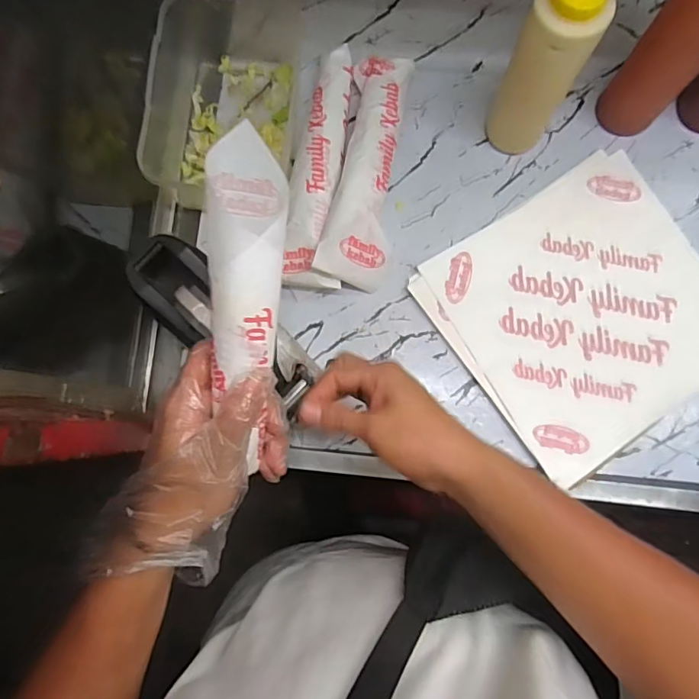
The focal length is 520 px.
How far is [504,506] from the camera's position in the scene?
0.350m

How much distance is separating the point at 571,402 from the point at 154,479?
38.6 centimetres

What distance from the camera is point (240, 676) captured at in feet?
1.079

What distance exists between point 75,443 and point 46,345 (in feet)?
0.455

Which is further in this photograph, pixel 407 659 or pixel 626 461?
pixel 626 461

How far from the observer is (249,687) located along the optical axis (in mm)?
310

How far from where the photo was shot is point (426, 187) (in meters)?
0.549

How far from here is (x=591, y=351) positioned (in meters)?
0.512

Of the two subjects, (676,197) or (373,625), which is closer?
(373,625)

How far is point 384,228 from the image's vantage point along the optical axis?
1.781ft

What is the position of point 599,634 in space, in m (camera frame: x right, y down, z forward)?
(0.166, 0.190, 0.344)

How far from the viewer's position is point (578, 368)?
510 millimetres

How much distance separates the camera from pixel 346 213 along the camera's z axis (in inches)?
19.51

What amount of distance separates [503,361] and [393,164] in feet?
0.777

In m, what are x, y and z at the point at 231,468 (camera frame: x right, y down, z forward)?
(-0.074, 0.074, 0.323)

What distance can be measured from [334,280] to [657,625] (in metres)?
0.365

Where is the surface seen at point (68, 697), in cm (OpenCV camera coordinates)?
(-17.3, 21.4, 31.8)

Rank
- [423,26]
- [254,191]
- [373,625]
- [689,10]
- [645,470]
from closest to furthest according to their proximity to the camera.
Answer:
1. [254,191]
2. [373,625]
3. [689,10]
4. [645,470]
5. [423,26]

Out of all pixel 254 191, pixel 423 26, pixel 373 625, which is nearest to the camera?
pixel 254 191

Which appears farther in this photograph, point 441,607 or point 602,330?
point 602,330

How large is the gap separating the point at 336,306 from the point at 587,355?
0.254m

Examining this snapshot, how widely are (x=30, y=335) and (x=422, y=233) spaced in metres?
0.386

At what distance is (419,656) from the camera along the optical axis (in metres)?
0.323
